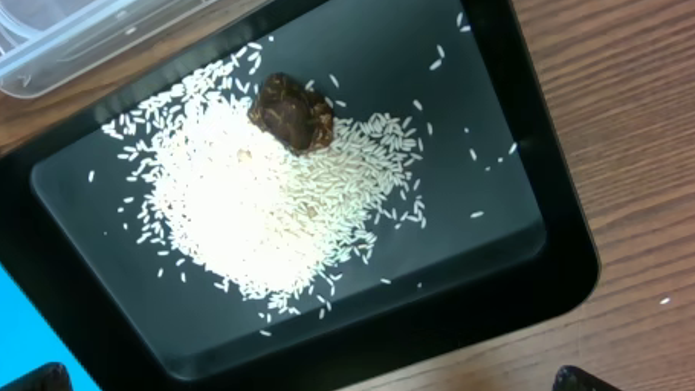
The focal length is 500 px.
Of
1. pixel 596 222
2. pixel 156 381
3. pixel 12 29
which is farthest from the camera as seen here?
pixel 156 381

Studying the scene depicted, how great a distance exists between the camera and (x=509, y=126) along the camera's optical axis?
0.825 feet

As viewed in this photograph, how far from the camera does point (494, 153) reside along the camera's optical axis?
0.257 metres

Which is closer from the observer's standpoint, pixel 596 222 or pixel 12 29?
pixel 12 29

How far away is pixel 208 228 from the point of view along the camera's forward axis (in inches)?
10.81

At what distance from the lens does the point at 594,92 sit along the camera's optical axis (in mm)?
248

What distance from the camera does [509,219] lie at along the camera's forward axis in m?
0.271

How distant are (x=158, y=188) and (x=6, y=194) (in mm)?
80

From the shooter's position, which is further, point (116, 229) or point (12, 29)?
point (116, 229)

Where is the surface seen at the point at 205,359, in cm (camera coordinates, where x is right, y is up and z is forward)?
(-9.2, -10.6, 31.1)

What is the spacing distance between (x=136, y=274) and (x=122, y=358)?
53 millimetres

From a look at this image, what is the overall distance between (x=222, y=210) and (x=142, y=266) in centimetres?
6.5

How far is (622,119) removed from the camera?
252 mm

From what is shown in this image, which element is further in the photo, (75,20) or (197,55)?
(197,55)

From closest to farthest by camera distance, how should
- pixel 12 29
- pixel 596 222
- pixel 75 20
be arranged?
pixel 75 20, pixel 12 29, pixel 596 222

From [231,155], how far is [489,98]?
13.2 cm

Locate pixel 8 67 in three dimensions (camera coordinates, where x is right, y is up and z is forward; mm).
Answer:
(-106, 40, 147)

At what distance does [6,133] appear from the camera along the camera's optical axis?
0.259m

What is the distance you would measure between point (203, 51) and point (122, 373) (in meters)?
0.196

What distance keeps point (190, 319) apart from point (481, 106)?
0.209 metres

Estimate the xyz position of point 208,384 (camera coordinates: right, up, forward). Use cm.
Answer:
(-9.0, -12.2, 31.1)

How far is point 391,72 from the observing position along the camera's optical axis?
243 millimetres

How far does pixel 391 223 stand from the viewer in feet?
0.891
